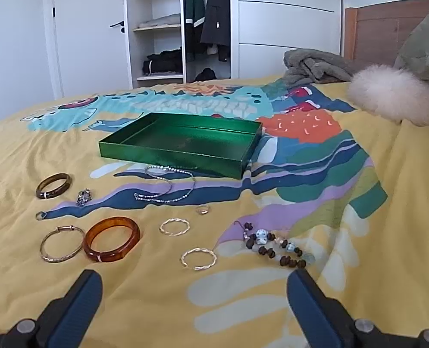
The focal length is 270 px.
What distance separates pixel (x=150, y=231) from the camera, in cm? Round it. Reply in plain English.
The depth is 33 centimetres.

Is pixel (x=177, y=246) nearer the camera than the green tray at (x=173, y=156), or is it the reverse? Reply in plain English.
That's pixel (x=177, y=246).

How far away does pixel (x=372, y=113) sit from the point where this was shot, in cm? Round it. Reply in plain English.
Its depth is about 49 centimetres.

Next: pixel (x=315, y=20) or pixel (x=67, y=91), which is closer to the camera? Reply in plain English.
It looks like pixel (x=315, y=20) is nearer.

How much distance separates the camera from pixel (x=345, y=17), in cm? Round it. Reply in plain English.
It's 122 centimetres away.

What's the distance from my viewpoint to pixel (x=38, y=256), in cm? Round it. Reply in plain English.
I'd say 28 centimetres.

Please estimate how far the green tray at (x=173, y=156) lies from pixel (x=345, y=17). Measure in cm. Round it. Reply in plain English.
About 145 centimetres apart.

